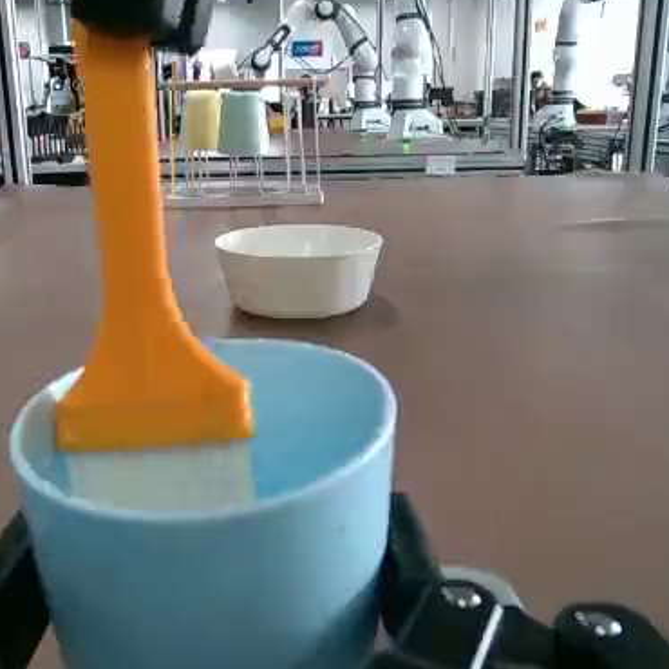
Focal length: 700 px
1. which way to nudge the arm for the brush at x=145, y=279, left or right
left
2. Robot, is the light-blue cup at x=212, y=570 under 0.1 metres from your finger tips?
yes
